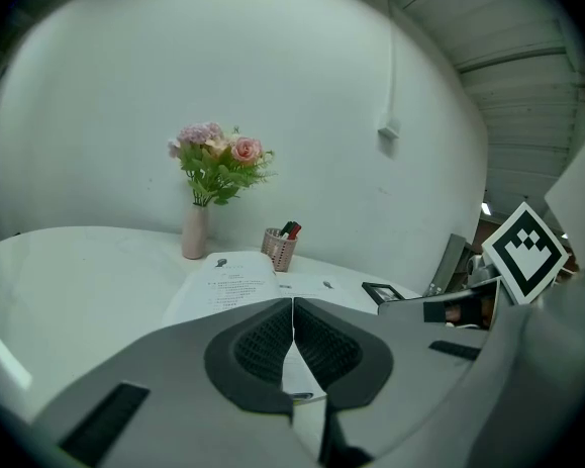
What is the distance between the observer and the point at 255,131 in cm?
40.4

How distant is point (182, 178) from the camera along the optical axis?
0.388 meters

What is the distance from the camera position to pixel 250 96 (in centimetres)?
36.3

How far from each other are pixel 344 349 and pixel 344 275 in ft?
1.458

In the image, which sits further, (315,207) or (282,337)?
(315,207)

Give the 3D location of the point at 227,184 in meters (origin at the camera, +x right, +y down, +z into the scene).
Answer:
(-0.140, -0.107, 0.306)

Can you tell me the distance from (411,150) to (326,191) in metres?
0.546

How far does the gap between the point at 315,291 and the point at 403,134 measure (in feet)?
2.612

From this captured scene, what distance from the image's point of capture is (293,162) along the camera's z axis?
0.463 m

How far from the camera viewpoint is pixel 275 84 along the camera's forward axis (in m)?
0.367

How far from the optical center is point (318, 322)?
0.081 metres

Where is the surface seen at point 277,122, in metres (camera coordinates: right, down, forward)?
(-0.048, -0.350, 0.412)

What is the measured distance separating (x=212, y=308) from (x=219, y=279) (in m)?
0.062

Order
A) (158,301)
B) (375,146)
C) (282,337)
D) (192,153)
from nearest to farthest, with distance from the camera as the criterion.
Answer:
(282,337), (158,301), (192,153), (375,146)

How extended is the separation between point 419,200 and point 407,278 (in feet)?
1.632

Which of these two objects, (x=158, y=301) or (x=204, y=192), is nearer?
(x=158, y=301)

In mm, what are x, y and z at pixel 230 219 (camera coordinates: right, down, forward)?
(-195, -44, 463)

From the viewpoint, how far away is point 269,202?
481 mm

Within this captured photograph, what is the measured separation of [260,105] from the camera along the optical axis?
38.1 centimetres

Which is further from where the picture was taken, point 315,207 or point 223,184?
point 315,207

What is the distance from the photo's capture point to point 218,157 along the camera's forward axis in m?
0.257

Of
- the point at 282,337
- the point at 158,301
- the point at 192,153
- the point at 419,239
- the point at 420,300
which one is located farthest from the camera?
the point at 419,239

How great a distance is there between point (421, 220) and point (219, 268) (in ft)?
3.326
